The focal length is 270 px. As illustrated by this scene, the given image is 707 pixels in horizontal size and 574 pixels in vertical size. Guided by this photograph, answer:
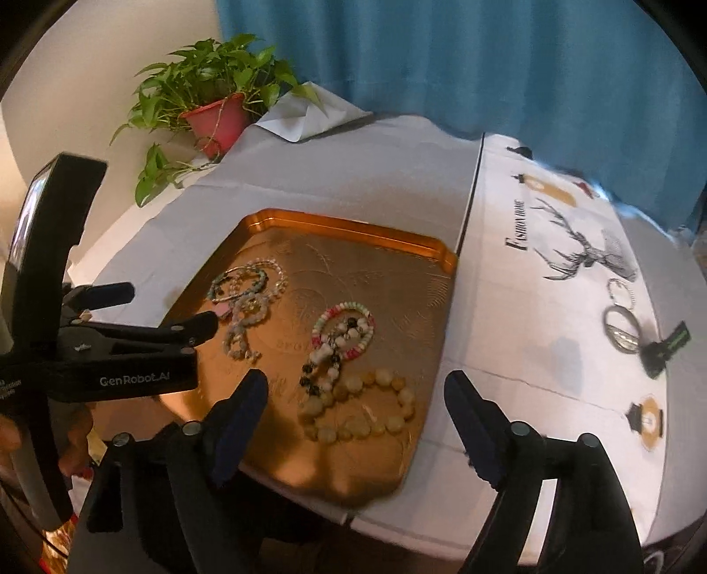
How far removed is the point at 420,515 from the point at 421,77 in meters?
0.716

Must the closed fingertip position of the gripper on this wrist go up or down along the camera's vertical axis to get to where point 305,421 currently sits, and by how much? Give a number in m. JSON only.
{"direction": "down", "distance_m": 0.050}

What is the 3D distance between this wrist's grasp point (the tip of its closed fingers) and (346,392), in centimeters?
6.7

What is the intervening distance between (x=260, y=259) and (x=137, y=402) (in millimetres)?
204

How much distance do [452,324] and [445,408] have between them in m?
0.074

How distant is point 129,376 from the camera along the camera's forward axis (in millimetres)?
82

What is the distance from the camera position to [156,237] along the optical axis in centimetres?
34.4

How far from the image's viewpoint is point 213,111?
0.387 m

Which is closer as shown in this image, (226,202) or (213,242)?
(213,242)

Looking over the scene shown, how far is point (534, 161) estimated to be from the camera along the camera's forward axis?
43.9 centimetres

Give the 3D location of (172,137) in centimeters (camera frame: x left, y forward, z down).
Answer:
(44.7, 47.3, -39.8)

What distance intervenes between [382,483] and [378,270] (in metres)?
0.188

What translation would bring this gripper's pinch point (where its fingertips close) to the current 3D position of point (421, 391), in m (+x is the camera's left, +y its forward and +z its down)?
(-0.048, 0.057, 0.031)

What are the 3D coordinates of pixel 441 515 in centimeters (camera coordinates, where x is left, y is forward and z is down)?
(-5.8, 13.1, 14.3)

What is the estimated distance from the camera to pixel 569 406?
0.161 meters

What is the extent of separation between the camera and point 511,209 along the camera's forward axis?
32.5 centimetres

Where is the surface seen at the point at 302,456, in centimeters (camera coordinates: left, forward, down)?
(3.5, 16.3, 10.9)

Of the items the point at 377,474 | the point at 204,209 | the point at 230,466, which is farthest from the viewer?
the point at 204,209

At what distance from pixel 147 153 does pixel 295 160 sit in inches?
15.28

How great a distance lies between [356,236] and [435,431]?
0.212 metres

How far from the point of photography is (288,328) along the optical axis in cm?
23.0

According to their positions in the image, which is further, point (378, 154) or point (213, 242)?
point (378, 154)

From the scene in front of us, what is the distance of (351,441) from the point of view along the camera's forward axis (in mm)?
169

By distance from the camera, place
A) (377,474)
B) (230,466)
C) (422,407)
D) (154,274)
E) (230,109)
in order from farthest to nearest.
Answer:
(230,109) → (154,274) → (422,407) → (377,474) → (230,466)

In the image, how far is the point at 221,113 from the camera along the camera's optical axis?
1.302 feet

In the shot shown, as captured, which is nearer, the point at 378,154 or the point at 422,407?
the point at 422,407

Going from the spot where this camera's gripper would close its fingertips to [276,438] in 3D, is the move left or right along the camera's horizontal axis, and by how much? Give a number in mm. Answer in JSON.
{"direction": "left", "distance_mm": 57}
